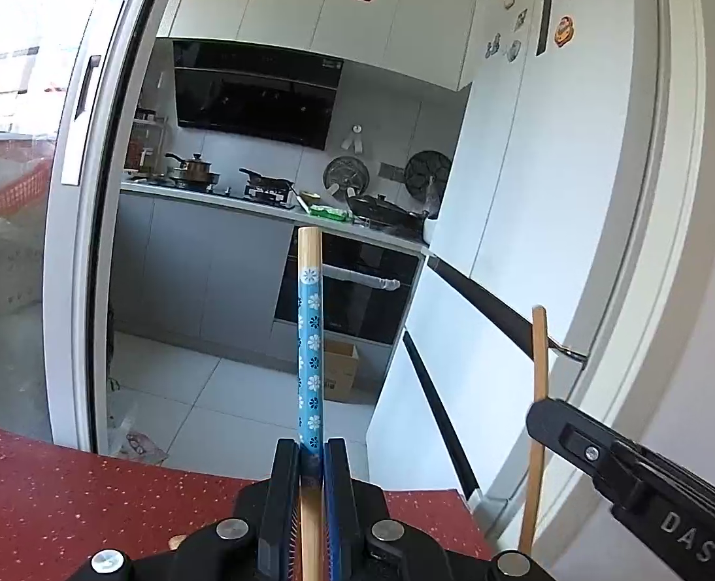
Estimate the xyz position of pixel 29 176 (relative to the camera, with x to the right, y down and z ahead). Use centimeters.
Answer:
(-37.6, -15.3, 34.7)

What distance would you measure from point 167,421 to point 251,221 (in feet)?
3.053

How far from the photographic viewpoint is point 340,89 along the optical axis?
2.078m

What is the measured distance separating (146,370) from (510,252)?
1.547m

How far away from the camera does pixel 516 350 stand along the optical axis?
0.646 m

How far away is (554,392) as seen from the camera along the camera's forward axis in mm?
540

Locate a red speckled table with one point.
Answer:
(14, 520)

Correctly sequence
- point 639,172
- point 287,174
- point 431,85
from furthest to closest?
point 287,174
point 431,85
point 639,172

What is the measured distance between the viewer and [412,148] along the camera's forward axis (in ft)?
7.253

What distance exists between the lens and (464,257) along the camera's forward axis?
3.318ft

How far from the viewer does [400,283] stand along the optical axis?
1853 millimetres

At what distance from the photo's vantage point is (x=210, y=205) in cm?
171.6

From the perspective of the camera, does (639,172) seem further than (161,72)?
No

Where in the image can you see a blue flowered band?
(309, 357)

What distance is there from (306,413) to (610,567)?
2.046 ft

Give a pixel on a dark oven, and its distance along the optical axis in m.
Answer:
(361, 298), 1.884 m

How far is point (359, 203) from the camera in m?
1.854

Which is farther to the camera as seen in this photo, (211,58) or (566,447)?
(211,58)

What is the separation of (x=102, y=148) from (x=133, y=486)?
389 mm

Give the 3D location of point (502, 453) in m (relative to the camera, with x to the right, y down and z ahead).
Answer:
(0.241, 0.253, 0.583)
